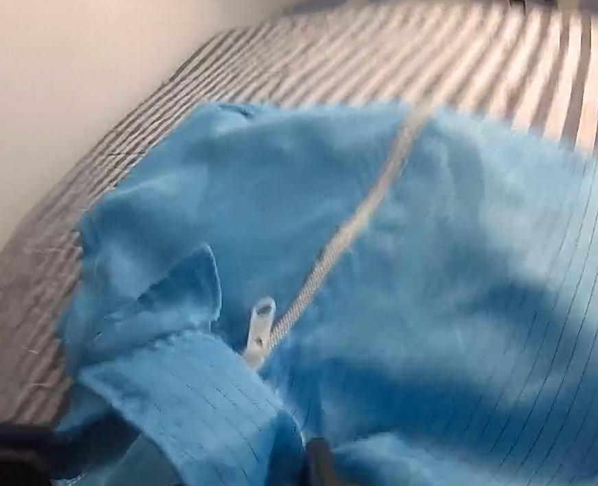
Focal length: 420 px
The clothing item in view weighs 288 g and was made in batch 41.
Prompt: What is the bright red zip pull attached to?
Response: The zip pull is whitish, not red; it's on a zip on blue fabric.

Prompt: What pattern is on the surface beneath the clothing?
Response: Stripes

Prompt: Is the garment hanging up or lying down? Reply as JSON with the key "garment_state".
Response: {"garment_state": "lying down"}

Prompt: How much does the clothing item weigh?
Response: The clothing item weighs 288 g.

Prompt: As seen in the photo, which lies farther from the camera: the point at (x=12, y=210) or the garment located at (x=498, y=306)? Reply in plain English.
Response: In this photo, of the point at (x=12, y=210) and the garment located at (x=498, y=306), the more distant one is the point at (x=12, y=210).

